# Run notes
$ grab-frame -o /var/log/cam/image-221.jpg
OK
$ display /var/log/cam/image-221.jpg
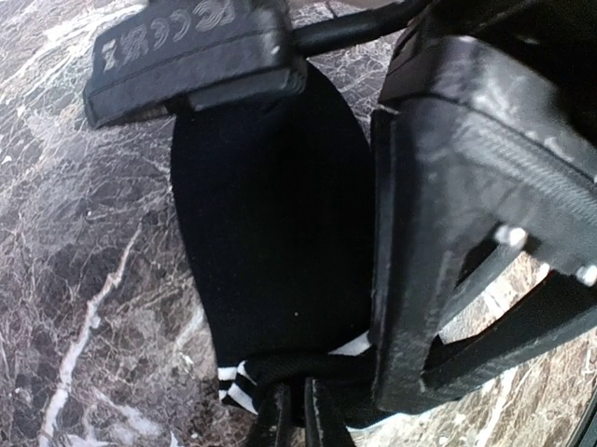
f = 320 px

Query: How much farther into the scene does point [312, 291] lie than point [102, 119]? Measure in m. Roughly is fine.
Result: 0.05 m
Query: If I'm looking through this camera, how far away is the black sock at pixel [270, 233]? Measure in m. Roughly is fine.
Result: 0.11 m
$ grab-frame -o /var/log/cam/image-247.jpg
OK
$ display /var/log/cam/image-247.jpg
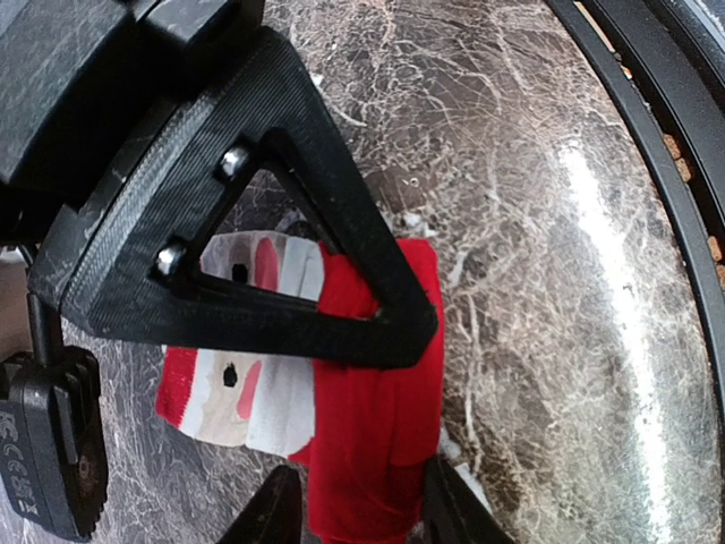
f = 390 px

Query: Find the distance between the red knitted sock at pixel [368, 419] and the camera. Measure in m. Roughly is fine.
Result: 0.09 m
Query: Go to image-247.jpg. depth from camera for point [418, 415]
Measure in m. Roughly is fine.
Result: 0.10 m
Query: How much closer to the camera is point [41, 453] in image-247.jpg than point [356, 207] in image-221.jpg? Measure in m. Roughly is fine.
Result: 0.05 m
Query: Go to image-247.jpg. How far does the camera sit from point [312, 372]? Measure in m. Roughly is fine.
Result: 0.12 m
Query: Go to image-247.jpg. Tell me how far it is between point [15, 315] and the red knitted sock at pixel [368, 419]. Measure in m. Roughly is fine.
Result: 0.10 m
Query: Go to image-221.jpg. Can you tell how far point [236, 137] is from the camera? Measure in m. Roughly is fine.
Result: 0.12 m
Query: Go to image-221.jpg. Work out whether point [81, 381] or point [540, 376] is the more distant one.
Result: Point [540, 376]
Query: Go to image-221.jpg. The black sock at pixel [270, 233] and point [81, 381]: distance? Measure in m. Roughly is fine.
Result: 0.09 m
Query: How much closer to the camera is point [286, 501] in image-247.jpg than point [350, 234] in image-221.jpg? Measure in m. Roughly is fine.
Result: 0.04 m
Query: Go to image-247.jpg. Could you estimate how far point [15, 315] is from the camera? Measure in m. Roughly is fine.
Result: 0.08 m
